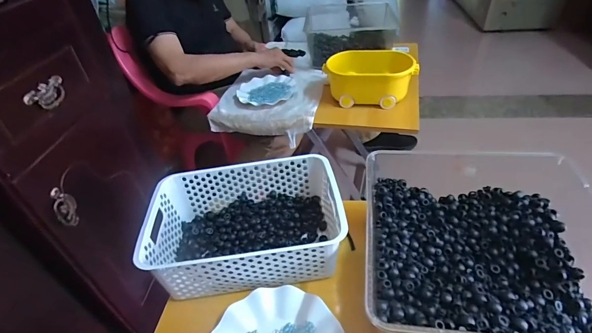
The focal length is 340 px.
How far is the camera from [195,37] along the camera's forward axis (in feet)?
3.77

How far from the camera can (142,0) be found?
1.08 m

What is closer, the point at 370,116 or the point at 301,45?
the point at 370,116

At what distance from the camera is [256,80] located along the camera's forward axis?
3.606ft

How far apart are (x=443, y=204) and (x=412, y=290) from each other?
18.3 centimetres

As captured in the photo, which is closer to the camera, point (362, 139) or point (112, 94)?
point (112, 94)

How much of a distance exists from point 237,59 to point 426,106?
3.938 feet

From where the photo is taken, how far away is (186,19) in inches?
43.88

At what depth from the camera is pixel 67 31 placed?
655 millimetres

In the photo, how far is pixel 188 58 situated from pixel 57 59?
17.21 inches

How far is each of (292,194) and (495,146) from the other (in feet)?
3.81

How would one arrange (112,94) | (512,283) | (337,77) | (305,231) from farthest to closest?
(337,77) > (112,94) > (305,231) > (512,283)

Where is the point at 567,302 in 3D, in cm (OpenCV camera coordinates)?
(33.7, 16.9, 42.0)

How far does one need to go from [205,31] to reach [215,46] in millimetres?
60

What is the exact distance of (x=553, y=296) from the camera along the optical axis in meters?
0.43

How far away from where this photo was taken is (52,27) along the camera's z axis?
0.62 meters

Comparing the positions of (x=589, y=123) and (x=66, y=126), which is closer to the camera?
(x=66, y=126)

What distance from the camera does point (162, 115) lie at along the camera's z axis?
5.185 feet

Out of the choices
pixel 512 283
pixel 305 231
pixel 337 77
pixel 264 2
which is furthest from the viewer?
pixel 264 2

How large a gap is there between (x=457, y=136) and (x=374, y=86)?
830 mm

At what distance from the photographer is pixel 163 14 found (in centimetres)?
107.9

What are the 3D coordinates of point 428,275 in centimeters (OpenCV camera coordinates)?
(18.7, 15.4, 47.7)

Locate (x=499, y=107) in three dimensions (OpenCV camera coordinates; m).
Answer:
(1.035, -0.300, 1.726)
